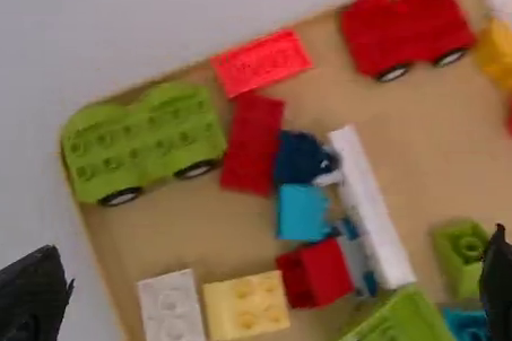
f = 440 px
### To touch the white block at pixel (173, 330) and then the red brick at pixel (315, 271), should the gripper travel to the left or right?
right

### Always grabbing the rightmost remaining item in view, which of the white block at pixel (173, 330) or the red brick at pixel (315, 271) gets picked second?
the white block

